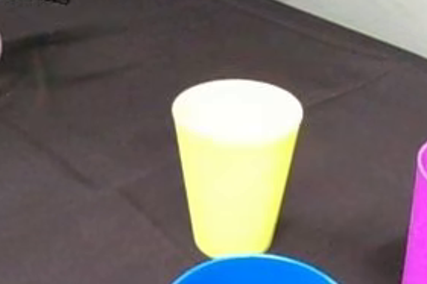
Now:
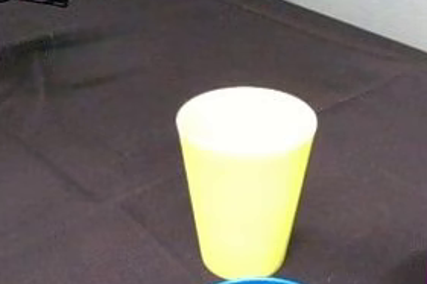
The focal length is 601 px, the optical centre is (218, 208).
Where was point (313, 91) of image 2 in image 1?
[302, 87]
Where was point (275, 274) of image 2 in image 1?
[267, 252]
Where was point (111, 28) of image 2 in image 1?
[108, 25]
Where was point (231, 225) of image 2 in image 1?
[222, 207]
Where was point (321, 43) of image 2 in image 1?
[311, 42]
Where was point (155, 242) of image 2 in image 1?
[151, 225]
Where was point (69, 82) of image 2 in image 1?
[68, 76]
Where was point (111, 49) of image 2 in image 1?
[109, 45]
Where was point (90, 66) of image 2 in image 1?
[88, 61]
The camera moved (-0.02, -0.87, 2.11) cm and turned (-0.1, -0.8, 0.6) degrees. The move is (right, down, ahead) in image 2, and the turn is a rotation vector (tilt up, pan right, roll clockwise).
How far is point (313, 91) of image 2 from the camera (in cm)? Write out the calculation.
In image 1: (302, 87)
Lens distortion: small
Corrected for the turn = (302, 87) rotated by (0.1, 0.8, -0.6) degrees = (309, 85)
Shift in y = 85 - 91 = -6 px, too small to triangulate
Depth ≈ 47.8 cm
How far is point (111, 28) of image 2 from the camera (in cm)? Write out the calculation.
In image 1: (108, 25)
Lens distortion: small
Corrected for the turn = (108, 25) rotated by (0.1, 0.8, -0.6) degrees = (115, 25)
Shift in x = 115 - 111 = 4 px, too small to triangulate
Depth ≈ 59.4 cm
